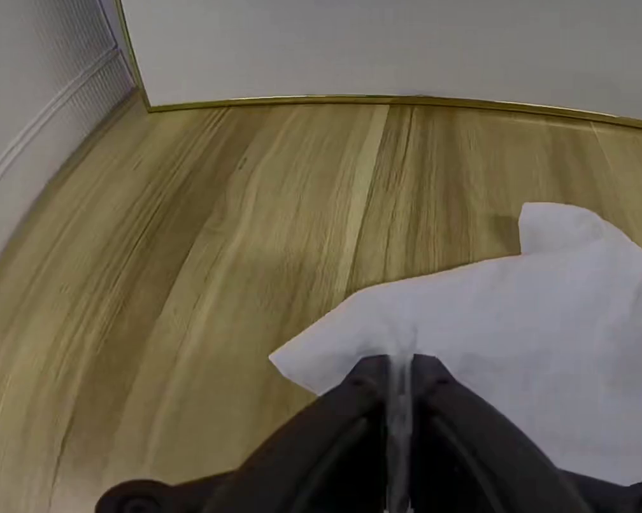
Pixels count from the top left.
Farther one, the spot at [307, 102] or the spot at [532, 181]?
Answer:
spot at [307, 102]
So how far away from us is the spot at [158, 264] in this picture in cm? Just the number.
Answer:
18.2
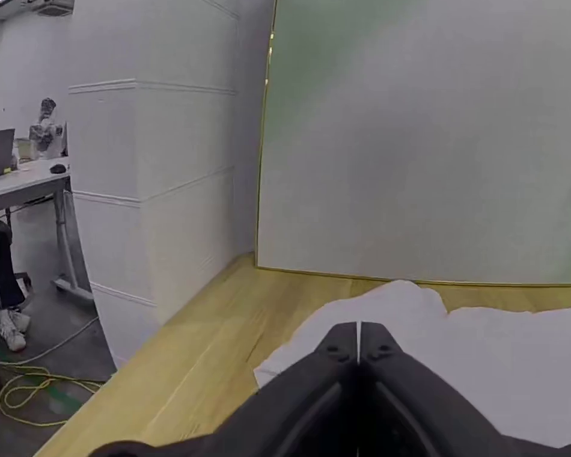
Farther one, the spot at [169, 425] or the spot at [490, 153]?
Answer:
spot at [490, 153]
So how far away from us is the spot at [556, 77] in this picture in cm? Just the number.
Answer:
47.5
